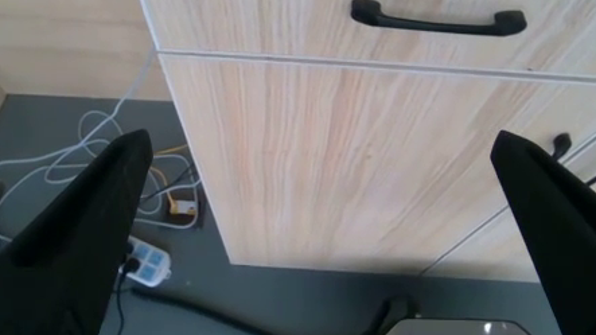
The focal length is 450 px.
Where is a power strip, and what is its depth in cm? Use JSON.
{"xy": [150, 264], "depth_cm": 100.8}
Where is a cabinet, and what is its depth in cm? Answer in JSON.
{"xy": [307, 154], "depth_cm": 53.0}
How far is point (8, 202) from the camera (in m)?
1.058
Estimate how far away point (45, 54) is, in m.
1.045
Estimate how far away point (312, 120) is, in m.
0.466
